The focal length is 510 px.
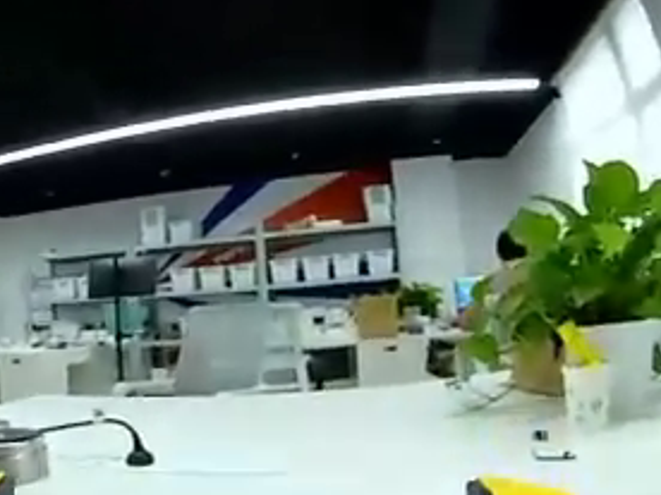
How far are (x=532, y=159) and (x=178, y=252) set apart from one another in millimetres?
3838

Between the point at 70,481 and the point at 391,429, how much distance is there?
1.561 ft

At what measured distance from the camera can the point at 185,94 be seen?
3.52m

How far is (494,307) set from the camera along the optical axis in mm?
814

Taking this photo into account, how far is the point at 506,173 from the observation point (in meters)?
5.33

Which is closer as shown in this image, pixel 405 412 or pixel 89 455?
pixel 89 455

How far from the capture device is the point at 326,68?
347.1 cm

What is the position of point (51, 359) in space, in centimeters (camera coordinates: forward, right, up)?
(323.1, -200.8, -83.1)

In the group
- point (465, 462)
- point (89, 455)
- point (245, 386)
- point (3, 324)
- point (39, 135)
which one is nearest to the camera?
point (465, 462)

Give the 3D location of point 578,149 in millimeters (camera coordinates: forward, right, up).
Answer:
(3757, 2054, 791)

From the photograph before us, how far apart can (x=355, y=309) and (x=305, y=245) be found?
2.27m

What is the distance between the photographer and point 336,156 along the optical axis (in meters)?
5.41

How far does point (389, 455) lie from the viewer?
0.60 m

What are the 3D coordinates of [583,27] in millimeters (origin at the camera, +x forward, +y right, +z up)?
(3119, 1897, 1570)

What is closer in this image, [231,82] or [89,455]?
[89,455]

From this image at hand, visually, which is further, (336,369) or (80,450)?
(336,369)

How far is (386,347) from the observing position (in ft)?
9.63

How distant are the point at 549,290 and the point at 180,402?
840 mm

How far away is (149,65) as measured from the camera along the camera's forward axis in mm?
3044

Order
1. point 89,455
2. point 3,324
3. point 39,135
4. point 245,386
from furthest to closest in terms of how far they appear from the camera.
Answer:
point 3,324
point 39,135
point 245,386
point 89,455

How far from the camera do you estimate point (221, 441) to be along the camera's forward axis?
28.85 inches

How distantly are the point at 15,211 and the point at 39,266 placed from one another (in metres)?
0.72

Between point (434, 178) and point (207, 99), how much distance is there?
2695 mm
